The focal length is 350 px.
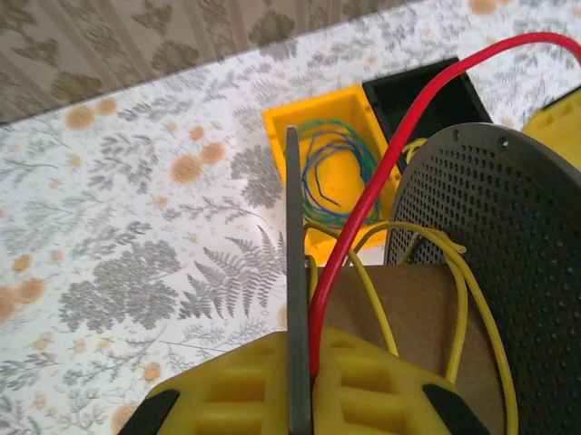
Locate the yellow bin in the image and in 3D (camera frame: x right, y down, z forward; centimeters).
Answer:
(313, 101), at (2.3, -13.3, 40.4)

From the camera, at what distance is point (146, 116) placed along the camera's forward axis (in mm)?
497

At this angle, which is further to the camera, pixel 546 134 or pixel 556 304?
pixel 546 134

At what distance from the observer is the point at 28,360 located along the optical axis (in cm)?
41.2

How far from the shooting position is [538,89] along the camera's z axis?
0.484 m

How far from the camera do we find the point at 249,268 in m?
0.431

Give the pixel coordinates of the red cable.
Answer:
[386,173]

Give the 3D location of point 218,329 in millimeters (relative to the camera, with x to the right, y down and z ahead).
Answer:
(-88, 130, 413)

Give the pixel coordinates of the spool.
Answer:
[490, 273]

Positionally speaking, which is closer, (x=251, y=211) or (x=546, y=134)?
(x=546, y=134)

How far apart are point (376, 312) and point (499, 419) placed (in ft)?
0.148

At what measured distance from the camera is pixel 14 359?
16.25 inches

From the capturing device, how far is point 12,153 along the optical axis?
489 millimetres

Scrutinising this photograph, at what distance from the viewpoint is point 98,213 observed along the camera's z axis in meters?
0.459

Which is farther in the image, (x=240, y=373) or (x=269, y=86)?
(x=269, y=86)

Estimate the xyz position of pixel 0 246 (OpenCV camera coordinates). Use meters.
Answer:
(-0.379, 0.036, 0.452)

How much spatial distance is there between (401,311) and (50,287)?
0.465 meters

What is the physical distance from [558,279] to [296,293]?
79 mm

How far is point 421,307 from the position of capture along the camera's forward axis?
0.122 metres

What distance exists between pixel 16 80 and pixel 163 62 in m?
0.181
